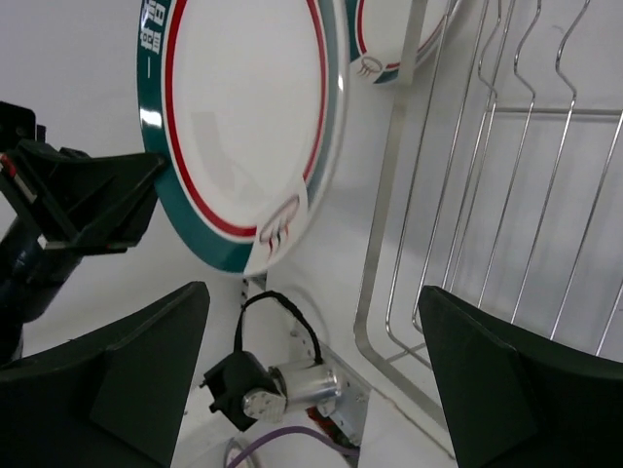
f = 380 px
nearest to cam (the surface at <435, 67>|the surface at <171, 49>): the surface at <171, 49>
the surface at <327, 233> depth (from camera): 55.8 centimeters
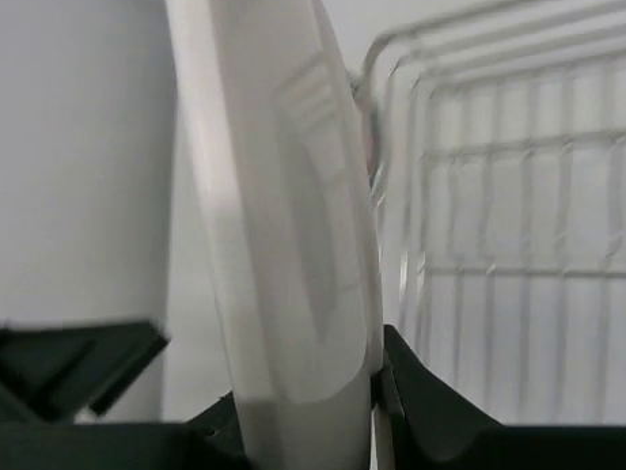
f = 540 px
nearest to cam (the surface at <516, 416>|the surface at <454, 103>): the surface at <516, 416>
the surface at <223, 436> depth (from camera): 7.3 centimeters
